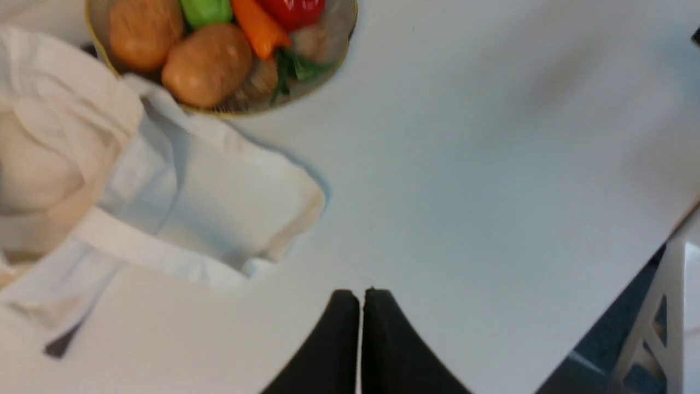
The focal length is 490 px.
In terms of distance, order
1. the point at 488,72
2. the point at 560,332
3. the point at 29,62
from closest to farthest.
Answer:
the point at 29,62 < the point at 560,332 < the point at 488,72

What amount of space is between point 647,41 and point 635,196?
8.03 inches

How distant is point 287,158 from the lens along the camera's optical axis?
18.30 inches

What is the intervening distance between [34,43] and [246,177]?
190 mm

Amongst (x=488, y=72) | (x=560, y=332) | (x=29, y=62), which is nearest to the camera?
(x=29, y=62)

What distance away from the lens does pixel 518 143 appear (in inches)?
20.09

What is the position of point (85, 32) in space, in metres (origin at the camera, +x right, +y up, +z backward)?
(-0.255, 0.163, -0.473)

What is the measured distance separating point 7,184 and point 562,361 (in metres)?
0.505

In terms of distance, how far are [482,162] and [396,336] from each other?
42.8cm

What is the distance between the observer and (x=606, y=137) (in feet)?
1.737

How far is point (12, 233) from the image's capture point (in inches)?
15.56

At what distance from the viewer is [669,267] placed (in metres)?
0.489

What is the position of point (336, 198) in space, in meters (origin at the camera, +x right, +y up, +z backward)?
(-0.015, 0.004, -0.460)

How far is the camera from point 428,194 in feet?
1.559

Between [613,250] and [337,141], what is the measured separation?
29.1 cm

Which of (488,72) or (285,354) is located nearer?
(285,354)

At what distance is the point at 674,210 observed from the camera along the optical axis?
51.4 centimetres

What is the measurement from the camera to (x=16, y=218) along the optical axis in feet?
1.327

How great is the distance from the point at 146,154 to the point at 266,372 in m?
0.196

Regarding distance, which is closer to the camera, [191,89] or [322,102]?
[191,89]

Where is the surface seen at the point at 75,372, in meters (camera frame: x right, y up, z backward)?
(-0.213, -0.131, -0.382)

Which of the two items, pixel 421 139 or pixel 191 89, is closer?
pixel 191 89

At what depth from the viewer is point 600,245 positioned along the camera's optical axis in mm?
487
